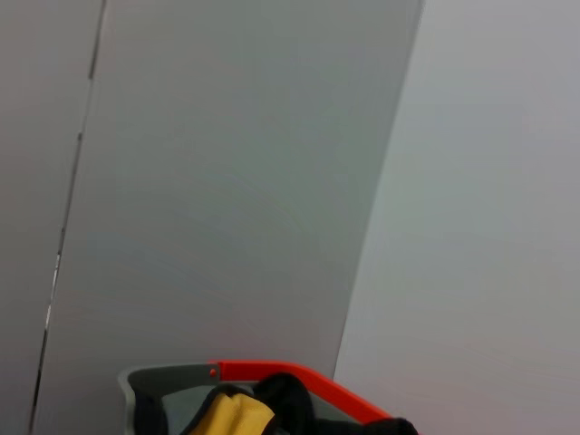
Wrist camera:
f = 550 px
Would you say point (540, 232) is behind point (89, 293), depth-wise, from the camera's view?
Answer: No.
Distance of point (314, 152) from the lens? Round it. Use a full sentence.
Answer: Looking through the camera, point (314, 152) is about 0.74 m away.
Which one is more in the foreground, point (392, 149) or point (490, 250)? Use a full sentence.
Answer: When point (392, 149) and point (490, 250) are compared by distance to the camera, the closer is point (490, 250).
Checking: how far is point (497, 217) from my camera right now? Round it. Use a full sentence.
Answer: From the lens, point (497, 217) is about 0.62 m away.
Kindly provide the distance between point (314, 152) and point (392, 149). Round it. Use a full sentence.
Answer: Going straight from point (314, 152) to point (392, 149) covers 0.12 m.
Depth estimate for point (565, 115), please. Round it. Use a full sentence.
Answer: From where the picture was taken, point (565, 115) is about 0.58 m away.
